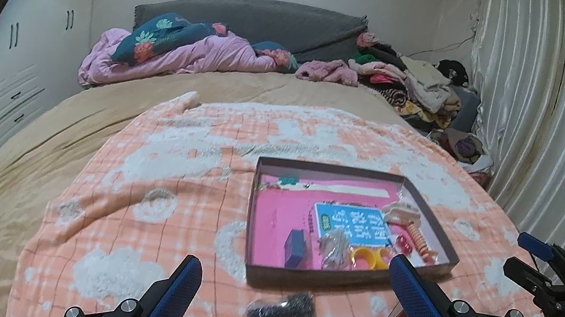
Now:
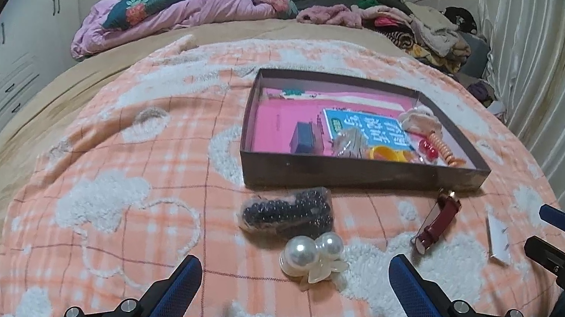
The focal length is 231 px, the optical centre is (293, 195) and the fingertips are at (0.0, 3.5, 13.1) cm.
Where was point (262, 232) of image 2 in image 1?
out of view
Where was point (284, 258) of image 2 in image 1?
out of view
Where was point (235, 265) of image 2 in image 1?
out of view
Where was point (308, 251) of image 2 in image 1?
out of view
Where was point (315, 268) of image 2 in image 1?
out of view
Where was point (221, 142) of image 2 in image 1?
[225, 237]
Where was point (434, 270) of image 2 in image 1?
out of view
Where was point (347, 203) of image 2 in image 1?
[328, 300]
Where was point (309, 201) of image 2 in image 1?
[298, 306]
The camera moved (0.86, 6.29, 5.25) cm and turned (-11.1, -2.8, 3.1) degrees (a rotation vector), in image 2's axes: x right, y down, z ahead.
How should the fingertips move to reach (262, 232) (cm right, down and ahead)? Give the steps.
Same point in image 1: out of view, so can't triangulate
Depth ≈ 17.4 cm
Right of the camera = (x − centre x) × depth ÷ focal length = (262 − 293) × 17.4 ÷ 231 = -2.3 cm
Down from the camera = (y − centre y) × depth ÷ focal length = (232 − 195) × 17.4 ÷ 231 = 2.8 cm
From the fingertips = (right, down, depth) − fingertips = (-2.3, 2.8, 17.4) − (0.0, 3.5, 13.1) = (-2.3, -0.7, 4.3) cm
Between the fingers? no
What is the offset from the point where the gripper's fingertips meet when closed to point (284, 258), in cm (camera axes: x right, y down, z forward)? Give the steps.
Same point in image 1: out of view, so can't triangulate
Depth ≈ 15.3 cm
Right of the camera ≈ -0.6 cm
Down from the camera ≈ 4.4 cm
From the fingertips = (right, down, depth) − fingertips = (-0.6, 4.4, 15.3) − (0.0, 3.5, 13.1) = (-0.6, 0.9, 2.2) cm
Between the fingers? no
